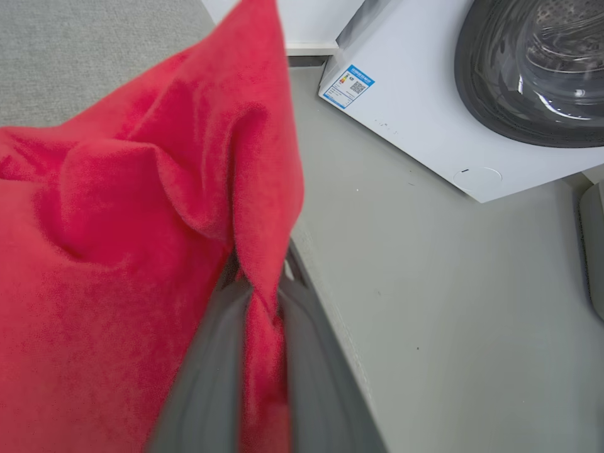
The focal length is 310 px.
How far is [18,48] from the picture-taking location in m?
0.158

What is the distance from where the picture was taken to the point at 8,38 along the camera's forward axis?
0.156 metres

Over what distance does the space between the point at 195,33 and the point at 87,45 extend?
0.082 m

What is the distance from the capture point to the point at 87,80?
173 millimetres

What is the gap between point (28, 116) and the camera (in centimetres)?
15.0

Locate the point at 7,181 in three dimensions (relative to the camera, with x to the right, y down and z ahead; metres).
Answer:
(-0.144, -0.022, 0.132)

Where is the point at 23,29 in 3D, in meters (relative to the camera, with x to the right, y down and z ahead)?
(-0.170, -0.122, 0.162)

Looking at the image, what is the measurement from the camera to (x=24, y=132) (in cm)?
14.5

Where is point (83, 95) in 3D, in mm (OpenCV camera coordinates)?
(-131, -79, 168)

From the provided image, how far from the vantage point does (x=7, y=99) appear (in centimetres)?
14.7

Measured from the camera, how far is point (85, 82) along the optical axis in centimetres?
17.2

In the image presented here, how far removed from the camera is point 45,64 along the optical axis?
16.3 centimetres

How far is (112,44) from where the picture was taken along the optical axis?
0.189 meters
